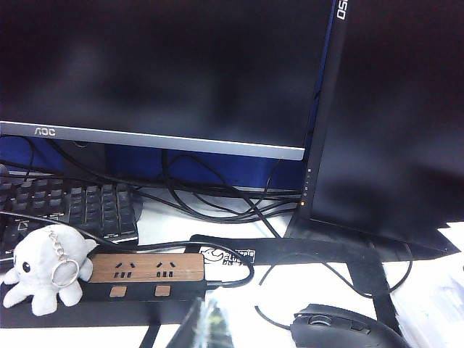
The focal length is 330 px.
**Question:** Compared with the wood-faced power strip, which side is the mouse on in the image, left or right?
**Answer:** right

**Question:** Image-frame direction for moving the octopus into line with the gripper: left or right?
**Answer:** right

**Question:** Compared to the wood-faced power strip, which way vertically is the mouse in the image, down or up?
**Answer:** down

